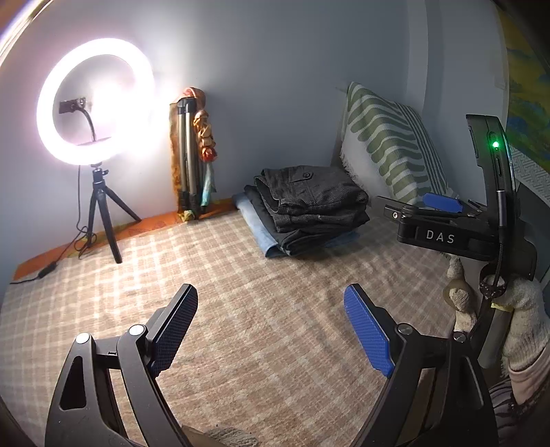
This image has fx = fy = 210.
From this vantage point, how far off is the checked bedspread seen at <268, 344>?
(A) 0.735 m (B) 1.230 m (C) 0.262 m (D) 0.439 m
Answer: C
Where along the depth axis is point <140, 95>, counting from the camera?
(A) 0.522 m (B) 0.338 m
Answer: B
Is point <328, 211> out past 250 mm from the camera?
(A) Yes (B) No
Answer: A
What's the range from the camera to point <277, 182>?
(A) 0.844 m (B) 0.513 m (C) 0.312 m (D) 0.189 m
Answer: B
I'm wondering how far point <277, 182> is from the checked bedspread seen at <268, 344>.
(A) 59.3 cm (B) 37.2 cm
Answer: B
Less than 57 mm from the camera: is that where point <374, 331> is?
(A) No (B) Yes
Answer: A
